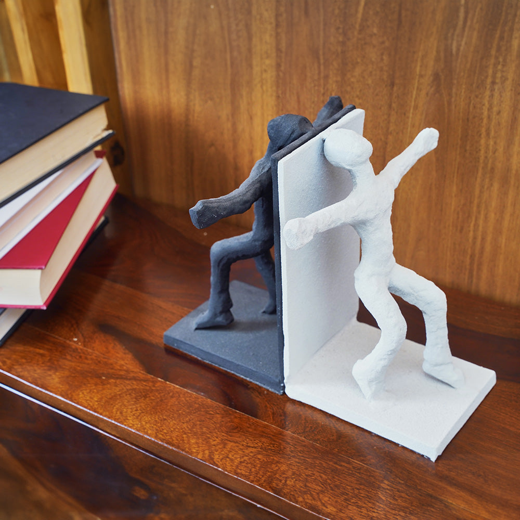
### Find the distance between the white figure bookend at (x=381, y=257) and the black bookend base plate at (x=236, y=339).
approximately 135 mm

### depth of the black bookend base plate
approximately 681 mm

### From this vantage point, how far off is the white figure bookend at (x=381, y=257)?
approximately 600 mm

